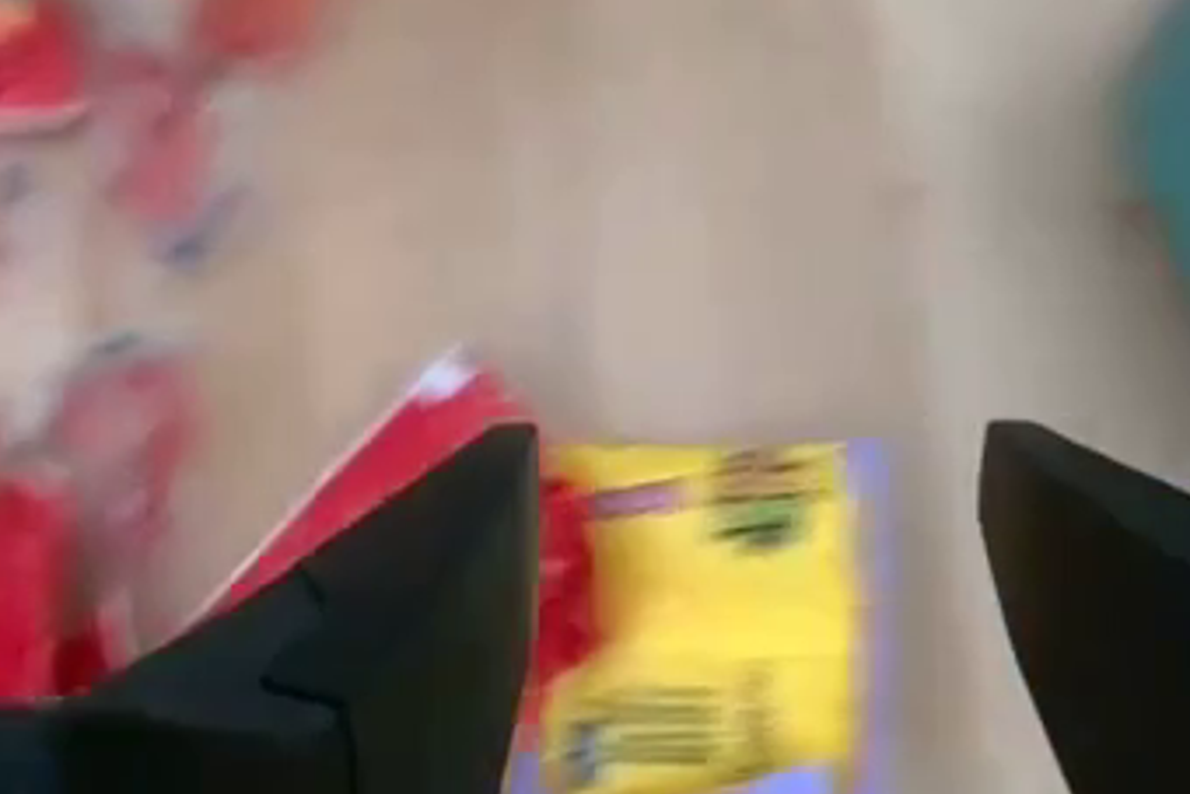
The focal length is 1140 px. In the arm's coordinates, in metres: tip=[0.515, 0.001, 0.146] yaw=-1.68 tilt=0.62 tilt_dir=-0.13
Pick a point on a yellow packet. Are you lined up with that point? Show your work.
Yellow packet: pixel (705, 631)
Where the gripper would land if lowered straight down: (697, 524)
Gap right in the image ≈ 0.001 m
Gap up in the image ≈ -0.022 m
Image right, in the arm's axes = (cos(yaw), sin(yaw)) = (cos(-1.68), sin(-1.68)) = (-0.109, -0.994)
Image up, in the arm's axes = (-sin(yaw), cos(yaw)) = (0.994, -0.109)
Move = gap right × image right + gap up × image up = 0.001 × (-0.109, -0.994) + (-0.022) × (0.994, -0.109) = (-0.022, 0.001) m
Goal = tip + move = (0.515, 0.001) + (-0.022, 0.001) = (0.493, 0.002) m
Distance to move = √((-0.022)² + 0.001²) = 0.022 m
Lined up (within 0.02 m)? 0.022 ≥ 0.02, so no
